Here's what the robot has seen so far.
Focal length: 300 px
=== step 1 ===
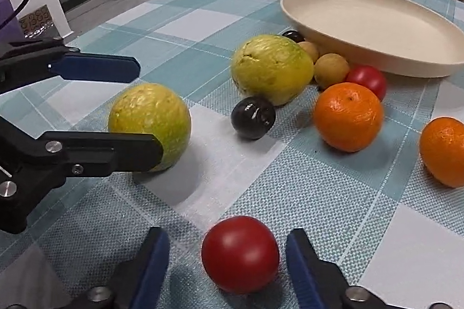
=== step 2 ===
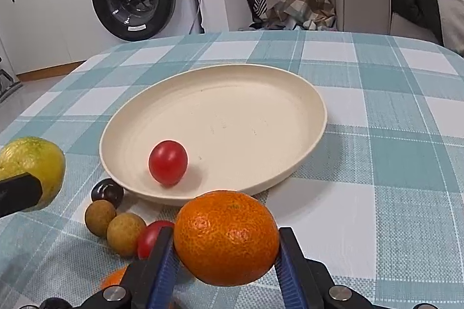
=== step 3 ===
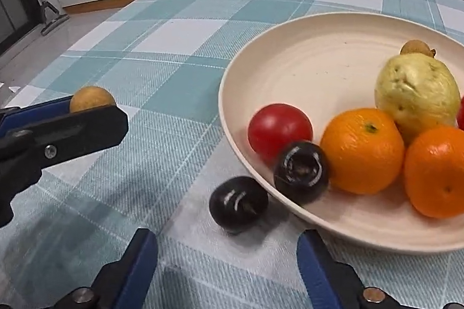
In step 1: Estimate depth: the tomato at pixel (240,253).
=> The camera is 11.0 centimeters from the tomato at pixel (240,253).
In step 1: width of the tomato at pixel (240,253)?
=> Just about 3.1 centimeters.
